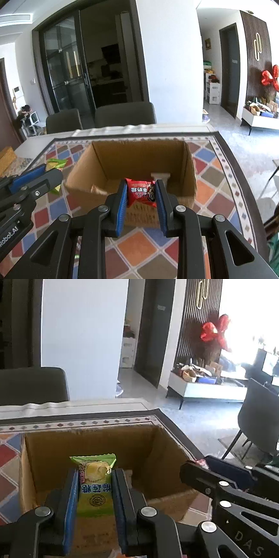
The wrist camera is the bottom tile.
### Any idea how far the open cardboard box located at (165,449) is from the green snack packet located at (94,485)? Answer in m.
0.240 m

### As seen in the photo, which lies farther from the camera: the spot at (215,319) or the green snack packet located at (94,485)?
the spot at (215,319)

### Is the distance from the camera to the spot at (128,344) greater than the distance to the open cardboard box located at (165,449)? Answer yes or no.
yes

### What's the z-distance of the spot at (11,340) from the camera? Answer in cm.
121.5 cm

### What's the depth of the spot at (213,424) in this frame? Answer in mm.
2394 mm

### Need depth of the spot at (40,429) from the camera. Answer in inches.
19.9 in

